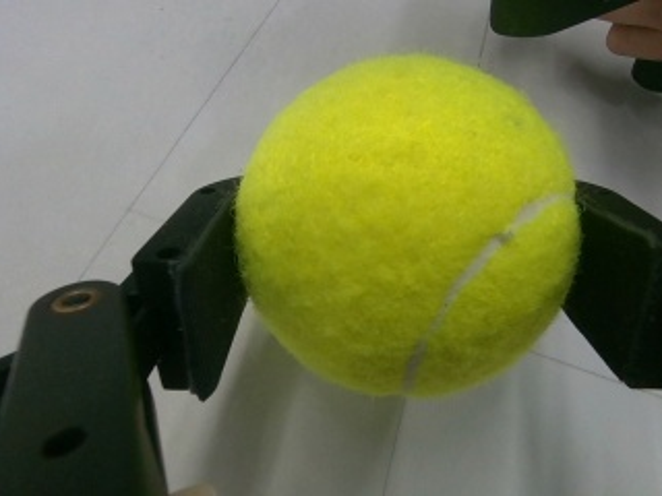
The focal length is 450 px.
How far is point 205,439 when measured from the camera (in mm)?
109

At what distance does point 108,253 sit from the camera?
0.13 m

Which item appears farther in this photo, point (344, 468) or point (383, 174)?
point (344, 468)

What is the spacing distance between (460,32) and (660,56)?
87 millimetres

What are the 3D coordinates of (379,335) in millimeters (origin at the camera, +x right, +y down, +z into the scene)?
(7, 12, 61)

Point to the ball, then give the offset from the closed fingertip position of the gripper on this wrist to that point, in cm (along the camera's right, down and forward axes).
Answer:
(408, 222), offset (-0.4, 0.1, -5.1)

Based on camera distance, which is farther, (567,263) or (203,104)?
(203,104)

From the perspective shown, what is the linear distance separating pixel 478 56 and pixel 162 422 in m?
0.20

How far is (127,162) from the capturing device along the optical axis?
14.5 centimetres

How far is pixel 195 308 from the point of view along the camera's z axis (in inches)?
2.82

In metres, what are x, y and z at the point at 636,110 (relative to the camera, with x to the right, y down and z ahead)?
(0.148, -0.067, 0.204)

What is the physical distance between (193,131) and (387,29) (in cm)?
10.6

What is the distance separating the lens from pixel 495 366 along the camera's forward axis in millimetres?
67

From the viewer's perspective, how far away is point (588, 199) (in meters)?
0.08

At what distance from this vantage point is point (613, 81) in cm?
21.3

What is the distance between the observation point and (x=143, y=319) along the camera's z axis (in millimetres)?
71

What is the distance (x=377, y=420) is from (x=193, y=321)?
0.07 metres

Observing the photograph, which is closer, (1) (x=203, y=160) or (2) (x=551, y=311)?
(2) (x=551, y=311)
